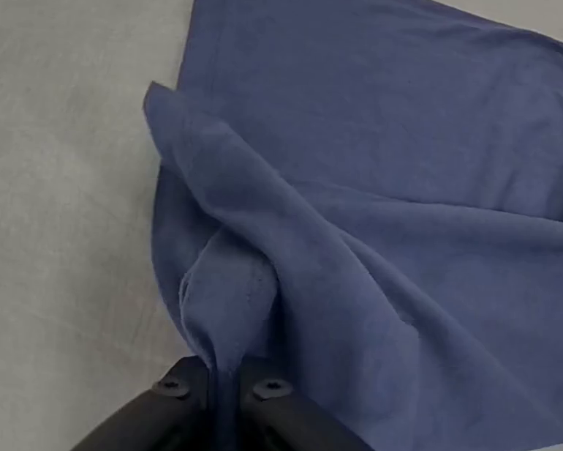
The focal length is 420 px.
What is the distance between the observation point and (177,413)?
0.270ft

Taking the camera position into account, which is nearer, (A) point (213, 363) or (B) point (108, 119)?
(A) point (213, 363)

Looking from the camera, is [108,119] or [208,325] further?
[108,119]

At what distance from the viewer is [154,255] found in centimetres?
16.8

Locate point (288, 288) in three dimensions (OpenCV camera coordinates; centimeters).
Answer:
(0.2, 2.0, 13.5)

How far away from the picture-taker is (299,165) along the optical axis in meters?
0.207

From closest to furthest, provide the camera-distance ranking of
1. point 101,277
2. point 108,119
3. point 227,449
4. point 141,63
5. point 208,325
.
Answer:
point 227,449 → point 208,325 → point 101,277 → point 108,119 → point 141,63

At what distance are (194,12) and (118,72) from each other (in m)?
0.074

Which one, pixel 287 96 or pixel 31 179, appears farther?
pixel 287 96

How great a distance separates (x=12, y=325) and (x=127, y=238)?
62 mm

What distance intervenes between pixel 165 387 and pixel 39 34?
230mm

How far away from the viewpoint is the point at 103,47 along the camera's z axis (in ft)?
0.701

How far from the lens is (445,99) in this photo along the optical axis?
262mm

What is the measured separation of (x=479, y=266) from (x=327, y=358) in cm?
11.3

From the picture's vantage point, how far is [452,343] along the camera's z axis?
0.174 m

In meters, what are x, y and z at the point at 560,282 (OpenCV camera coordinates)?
(0.164, 0.037, 0.209)

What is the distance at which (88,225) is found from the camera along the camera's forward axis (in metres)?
0.168

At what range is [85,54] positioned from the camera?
0.208 m

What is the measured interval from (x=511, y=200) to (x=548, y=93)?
0.501ft

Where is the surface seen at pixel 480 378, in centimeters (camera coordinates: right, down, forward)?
(9.2, 7.1, 17.1)

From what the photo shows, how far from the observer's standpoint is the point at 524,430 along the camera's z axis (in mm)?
168

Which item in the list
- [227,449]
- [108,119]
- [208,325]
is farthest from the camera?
[108,119]

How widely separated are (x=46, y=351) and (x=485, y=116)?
0.294 metres
